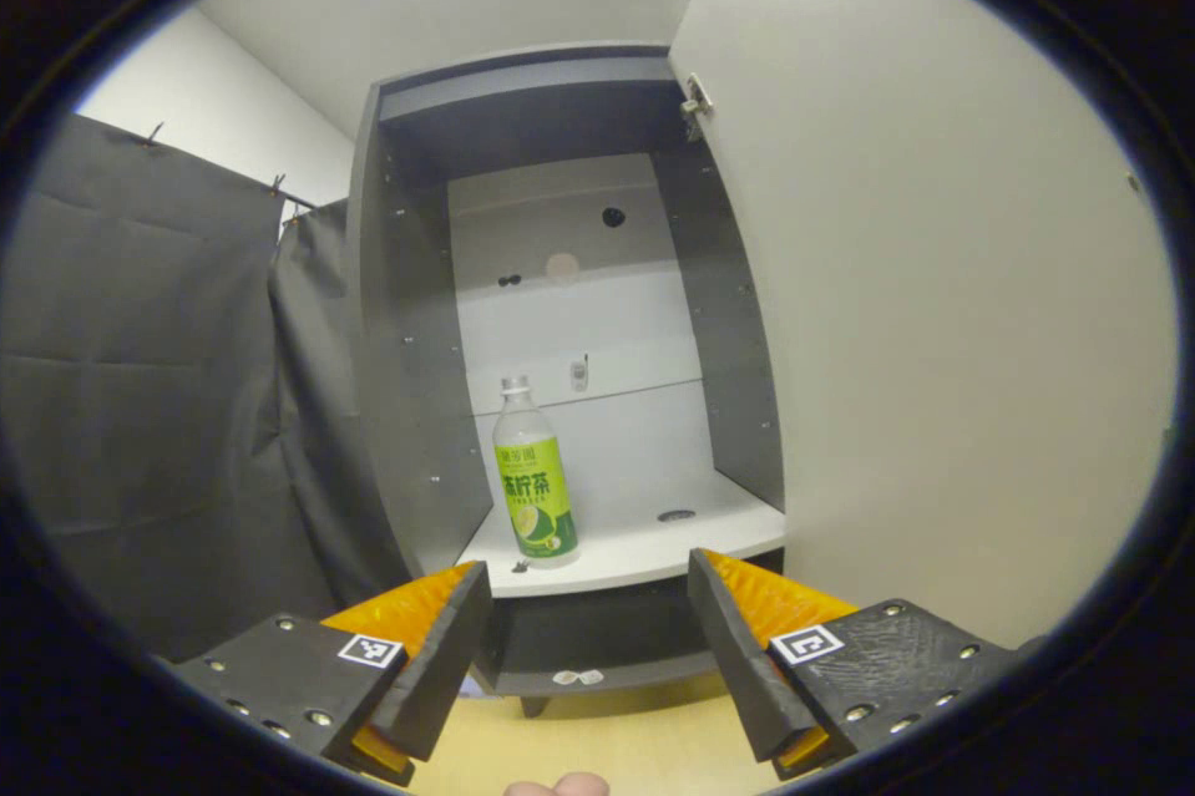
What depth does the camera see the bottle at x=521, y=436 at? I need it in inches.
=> 14.2in.
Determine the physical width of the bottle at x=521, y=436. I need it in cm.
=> 5.9cm.
